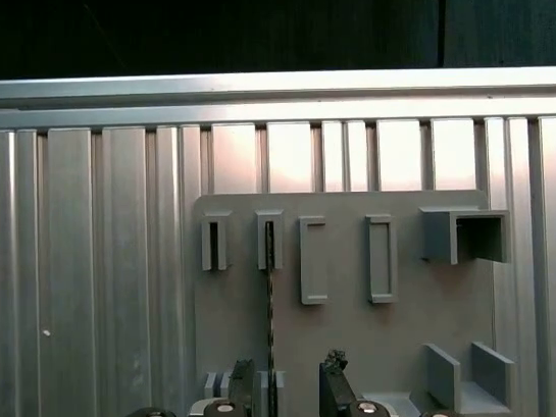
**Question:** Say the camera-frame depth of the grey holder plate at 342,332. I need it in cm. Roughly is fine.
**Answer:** Roughly 29 centimetres.

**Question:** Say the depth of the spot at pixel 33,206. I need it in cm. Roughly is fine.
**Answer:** Roughly 28 centimetres.

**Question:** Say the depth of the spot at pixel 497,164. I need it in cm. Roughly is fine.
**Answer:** Roughly 30 centimetres.

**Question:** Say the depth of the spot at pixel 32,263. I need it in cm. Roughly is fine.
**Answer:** Roughly 28 centimetres.

